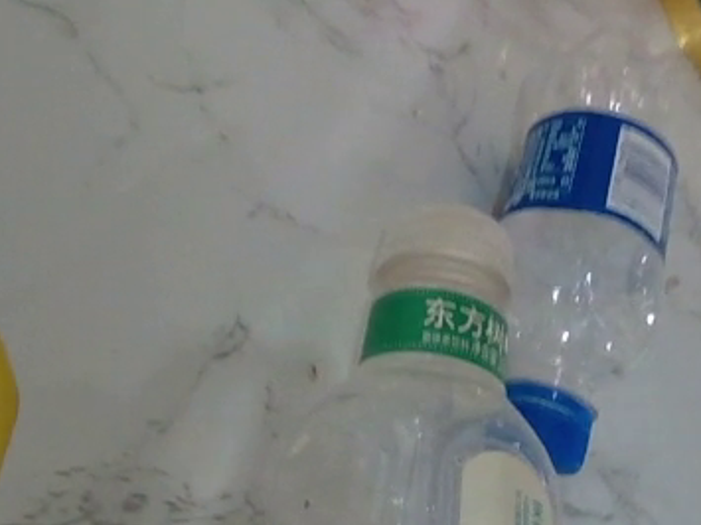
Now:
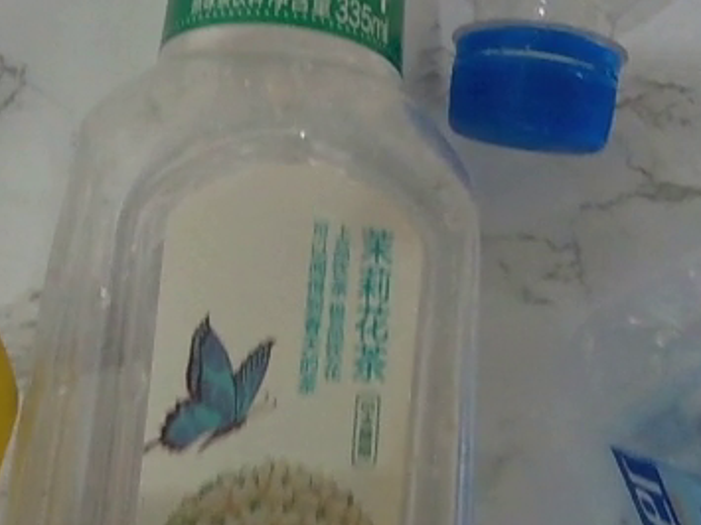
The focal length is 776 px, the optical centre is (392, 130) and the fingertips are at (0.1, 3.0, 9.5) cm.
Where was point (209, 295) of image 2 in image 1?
[479, 521]
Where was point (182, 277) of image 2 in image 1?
[469, 507]
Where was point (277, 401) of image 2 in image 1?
out of view
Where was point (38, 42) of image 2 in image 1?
[260, 311]
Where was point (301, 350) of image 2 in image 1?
out of view
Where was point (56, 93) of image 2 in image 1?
[264, 349]
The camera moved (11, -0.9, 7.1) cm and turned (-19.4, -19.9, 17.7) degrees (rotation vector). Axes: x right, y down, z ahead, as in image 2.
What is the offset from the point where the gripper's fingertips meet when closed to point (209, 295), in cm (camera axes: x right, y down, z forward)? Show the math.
Match in image 1: (479, 521)
Lens distortion: small
Corrected for the turn = (479, 521) rotated by (19.4, 19.9, -17.7) degrees = (832, 173)
Disparity in x = 832 - 209 = 623 px
Pixels from centre = 832 - 392 = 440 px
Depth = (focal length × move right - pixels from centre × move ahead) / disparity = (776 × 11 - 440 × 7.1) / 623 = (8536 - 3124) / 623 = 5412 / 623 = 8.7 cm
Right of the camera = (x - centre x) × depth / focal length = (209 - 392) × 8.7 / 776 = -2.1 cm
Down from the camera = (y - centre y) × depth / focal length = (295 - 130) × 8.7 / 776 = 1.8 cm
From the fingertips = (right, down, depth) - fingertips = (-2.1, 1.8, 8.7) - (0.1, 3.0, 9.5) = (-2.2, -1.2, -0.8) cm
Is that point where the fingertips would close? maybe
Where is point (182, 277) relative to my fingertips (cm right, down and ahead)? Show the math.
Match in image 1: (469, 507)
Lens distortion: small
Corrected for the turn = (469, 507) rotated by (19.4, 19.9, -17.7) degrees = (817, 162)
Disparity in x = 817 - 182 = 635 px
Pixels from centre = 817 - 392 = 425 px
Depth = (focal length × move right - pixels from centre × move ahead) / disparity = (776 × 11 - 425 × 7.1) / 635 = (8536 - 3017.5) / 635 = 5518.5 / 635 = 8.7 cm
Right of the camera = (x - centre x) × depth / focal length = (182 - 392) × 8.7 / 776 = -2.4 cm
Down from the camera = (y - centre y) × depth / focal length = (277 - 130) × 8.7 / 776 = 1.6 cm
From the fingertips = (right, down, depth) - fingertips = (-2.4, 1.6, 8.7) - (0.1, 3.0, 9.5) = (-2.5, -1.4, -0.8) cm
Is that point where the fingertips would close? maybe
